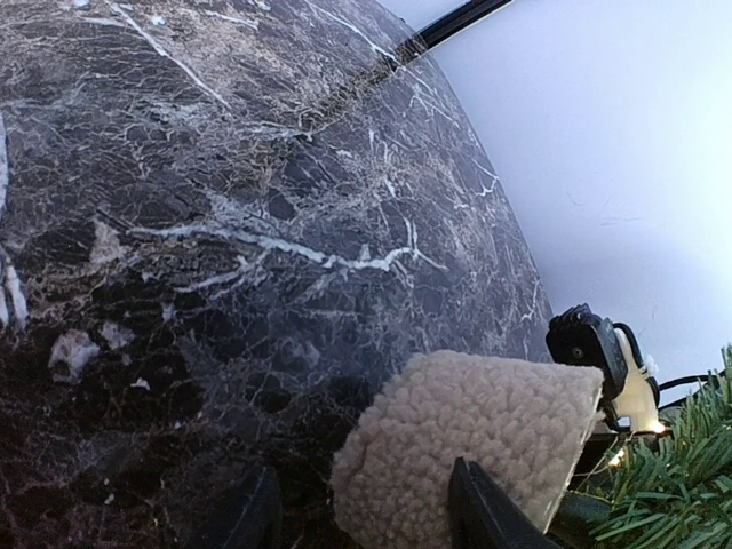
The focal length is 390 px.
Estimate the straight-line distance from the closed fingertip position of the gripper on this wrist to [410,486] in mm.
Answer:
14

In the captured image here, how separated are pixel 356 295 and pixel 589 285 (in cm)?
57.2

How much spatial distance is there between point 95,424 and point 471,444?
0.336 ft

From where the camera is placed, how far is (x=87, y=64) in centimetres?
11.3

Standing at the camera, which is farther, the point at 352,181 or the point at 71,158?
the point at 352,181

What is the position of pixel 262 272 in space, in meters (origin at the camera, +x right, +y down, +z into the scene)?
(-0.037, -0.001, 0.154)

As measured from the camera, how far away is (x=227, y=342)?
0.130 meters

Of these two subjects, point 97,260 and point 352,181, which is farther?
point 352,181

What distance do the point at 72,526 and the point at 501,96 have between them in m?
0.763

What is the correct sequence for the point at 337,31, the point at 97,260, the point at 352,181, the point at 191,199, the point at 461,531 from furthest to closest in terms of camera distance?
the point at 337,31
the point at 352,181
the point at 191,199
the point at 97,260
the point at 461,531

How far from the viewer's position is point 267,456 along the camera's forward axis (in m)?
0.124

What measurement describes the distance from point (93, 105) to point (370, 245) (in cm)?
15.8

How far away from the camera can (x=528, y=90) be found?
0.599m

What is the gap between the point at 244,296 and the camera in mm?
143

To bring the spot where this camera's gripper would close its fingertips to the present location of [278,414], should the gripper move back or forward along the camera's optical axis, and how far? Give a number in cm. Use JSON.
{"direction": "forward", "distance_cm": 4.3}

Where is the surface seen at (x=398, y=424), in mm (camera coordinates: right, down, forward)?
(13, 45, 112)

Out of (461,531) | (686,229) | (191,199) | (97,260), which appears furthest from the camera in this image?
(686,229)

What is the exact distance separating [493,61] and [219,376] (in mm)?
724

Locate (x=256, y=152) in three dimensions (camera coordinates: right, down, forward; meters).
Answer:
(-0.047, -0.058, 0.175)

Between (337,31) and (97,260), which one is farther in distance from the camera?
(337,31)

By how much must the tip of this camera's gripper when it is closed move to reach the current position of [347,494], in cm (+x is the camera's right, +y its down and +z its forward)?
(-0.5, 1.4, 1.7)

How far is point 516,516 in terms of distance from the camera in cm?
6.5

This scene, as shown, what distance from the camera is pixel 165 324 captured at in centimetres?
11.4

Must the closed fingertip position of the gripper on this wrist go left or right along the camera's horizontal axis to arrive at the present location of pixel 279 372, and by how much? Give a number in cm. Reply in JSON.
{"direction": "left", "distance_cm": 3.1}

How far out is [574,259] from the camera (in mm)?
608

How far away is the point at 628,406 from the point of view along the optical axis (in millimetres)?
185

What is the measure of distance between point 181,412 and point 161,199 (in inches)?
2.90
